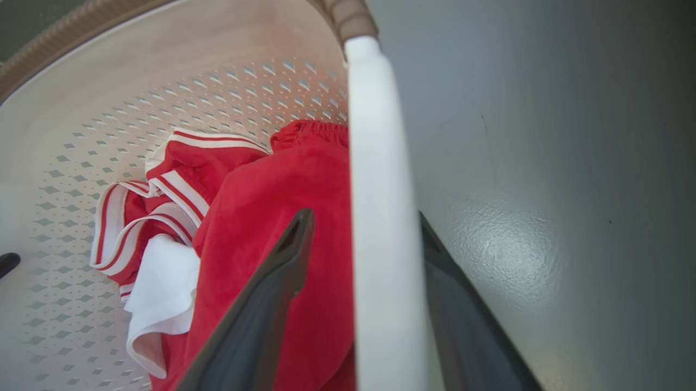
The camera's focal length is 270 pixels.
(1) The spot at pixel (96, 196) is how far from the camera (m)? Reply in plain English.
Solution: Depth: 0.194 m.
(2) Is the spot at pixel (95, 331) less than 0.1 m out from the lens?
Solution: No
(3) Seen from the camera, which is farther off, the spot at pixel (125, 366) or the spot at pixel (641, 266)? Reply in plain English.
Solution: I'd go with the spot at pixel (125, 366).
